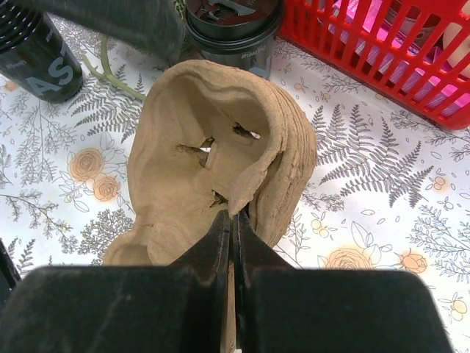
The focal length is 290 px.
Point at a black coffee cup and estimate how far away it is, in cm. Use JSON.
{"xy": [232, 32], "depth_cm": 22.9}
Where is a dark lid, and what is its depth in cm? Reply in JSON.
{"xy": [221, 20], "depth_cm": 23.0}
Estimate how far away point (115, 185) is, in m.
0.305
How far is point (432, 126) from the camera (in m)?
0.291
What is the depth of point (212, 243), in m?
0.098
